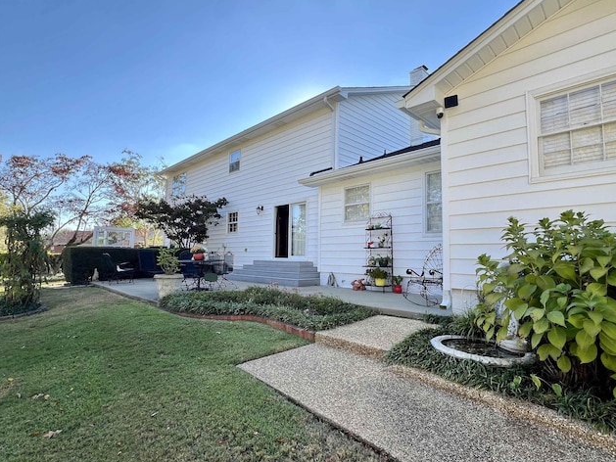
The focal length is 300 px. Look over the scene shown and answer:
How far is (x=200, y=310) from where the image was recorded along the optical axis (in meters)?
5.25

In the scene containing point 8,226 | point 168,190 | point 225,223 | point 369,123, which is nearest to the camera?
point 8,226

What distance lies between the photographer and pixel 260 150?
36.8 ft

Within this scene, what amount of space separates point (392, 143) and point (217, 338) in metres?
9.36

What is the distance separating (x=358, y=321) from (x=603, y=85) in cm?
408

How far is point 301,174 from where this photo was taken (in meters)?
9.65

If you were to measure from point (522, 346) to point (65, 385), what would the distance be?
415 centimetres

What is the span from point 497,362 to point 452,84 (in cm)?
387

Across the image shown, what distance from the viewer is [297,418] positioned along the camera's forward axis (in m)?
2.12

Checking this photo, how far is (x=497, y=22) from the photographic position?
12.8 feet

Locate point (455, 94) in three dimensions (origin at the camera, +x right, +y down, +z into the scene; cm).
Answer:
(221, -204, 449)

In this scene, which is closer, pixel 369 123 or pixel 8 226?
pixel 8 226

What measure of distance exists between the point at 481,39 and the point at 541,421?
14.4 ft

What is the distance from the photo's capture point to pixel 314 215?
8994 millimetres

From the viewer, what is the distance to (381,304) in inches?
199

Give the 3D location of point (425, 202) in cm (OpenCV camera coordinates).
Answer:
(250, -61, 639)

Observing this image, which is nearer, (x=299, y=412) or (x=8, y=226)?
(x=299, y=412)

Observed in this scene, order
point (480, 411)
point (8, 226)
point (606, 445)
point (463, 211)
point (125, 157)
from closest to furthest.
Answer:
point (606, 445) → point (480, 411) → point (463, 211) → point (8, 226) → point (125, 157)

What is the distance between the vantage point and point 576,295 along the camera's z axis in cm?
189

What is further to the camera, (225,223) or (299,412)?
(225,223)

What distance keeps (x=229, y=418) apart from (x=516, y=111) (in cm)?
473

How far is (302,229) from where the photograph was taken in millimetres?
9549

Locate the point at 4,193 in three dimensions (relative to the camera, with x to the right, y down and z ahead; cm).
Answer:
(-1560, -194, 1568)
